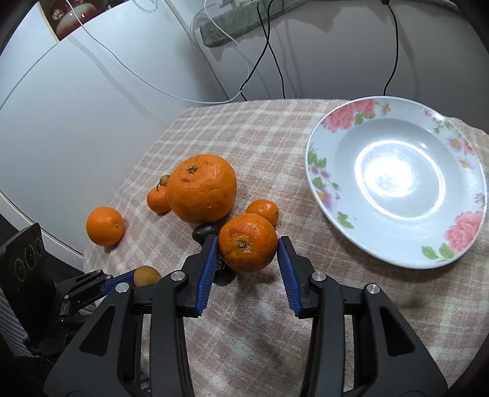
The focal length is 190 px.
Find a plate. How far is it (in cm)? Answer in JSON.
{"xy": [394, 175], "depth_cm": 12.9}
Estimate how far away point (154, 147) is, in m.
0.393
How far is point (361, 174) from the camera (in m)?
0.145
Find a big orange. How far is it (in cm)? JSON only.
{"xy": [202, 186], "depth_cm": 15.8}
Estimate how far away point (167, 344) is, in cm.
4.1
